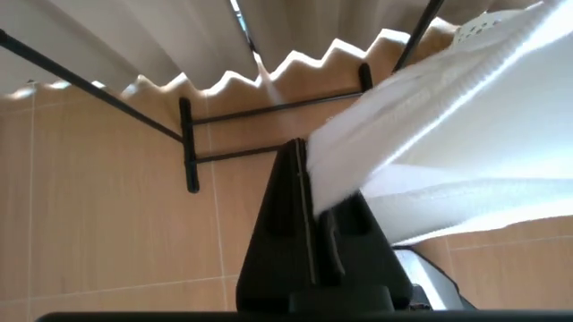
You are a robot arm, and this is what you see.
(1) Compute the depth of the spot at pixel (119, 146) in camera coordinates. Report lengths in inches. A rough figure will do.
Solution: 47 in.
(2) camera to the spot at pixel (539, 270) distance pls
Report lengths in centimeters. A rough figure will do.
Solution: 95 cm.
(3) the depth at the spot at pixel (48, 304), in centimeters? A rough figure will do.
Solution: 109 cm.
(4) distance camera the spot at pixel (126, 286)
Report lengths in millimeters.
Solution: 1074 mm.
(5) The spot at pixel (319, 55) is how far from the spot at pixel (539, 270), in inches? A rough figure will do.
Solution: 42 in.
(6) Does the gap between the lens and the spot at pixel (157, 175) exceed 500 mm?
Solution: Yes.
